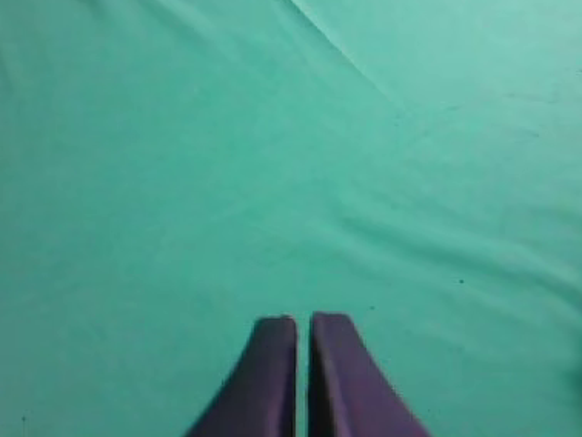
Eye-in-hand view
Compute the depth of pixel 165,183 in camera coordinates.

The picture puts pixel 165,183 at a depth of 473 millimeters.

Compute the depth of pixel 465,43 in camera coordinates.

The picture puts pixel 465,43 at a depth of 556 millimeters.

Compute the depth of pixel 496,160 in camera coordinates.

The picture puts pixel 496,160 at a depth of 479 millimeters.

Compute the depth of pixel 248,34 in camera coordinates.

The picture puts pixel 248,34 at a depth of 568 millimeters.

